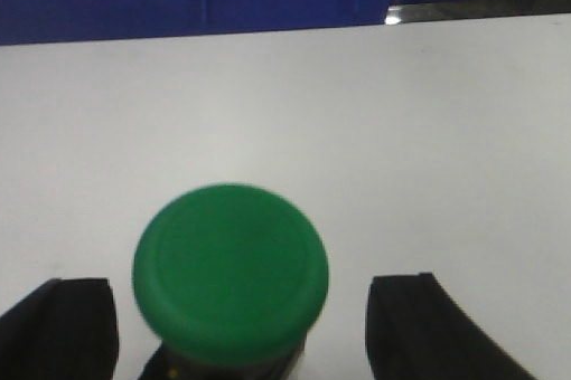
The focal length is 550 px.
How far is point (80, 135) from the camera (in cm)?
23.7
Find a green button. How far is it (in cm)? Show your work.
Location: (232, 263)
Edge pixels: (132, 275), (327, 275)
Apparent size = 327 - 132 = 195 px
Real size ~ 3.8 cm
Distance from the camera = focal length * real size / apparent size = 550 * 3.8 / 195 = 10.7 cm
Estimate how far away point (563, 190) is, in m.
0.219
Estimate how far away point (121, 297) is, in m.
0.189
